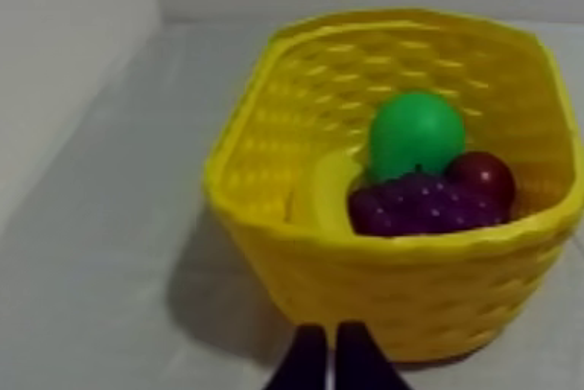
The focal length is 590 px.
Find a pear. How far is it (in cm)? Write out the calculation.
Pixel: (418, 136)
Edges: (368, 137), (464, 137)
Size in the image = 464 - 368 = 96 px
Actual size ≈ 6.5 cm
Depth = focal length * actual size / size in the image = 590 * 6.5 / 96 = 39.9 cm
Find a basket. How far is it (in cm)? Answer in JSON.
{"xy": [412, 299], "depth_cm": 26.1}
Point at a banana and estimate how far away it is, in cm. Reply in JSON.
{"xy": [326, 189], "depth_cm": 41.1}
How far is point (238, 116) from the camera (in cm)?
33.2
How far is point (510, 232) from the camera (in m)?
0.238
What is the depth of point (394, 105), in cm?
38.6
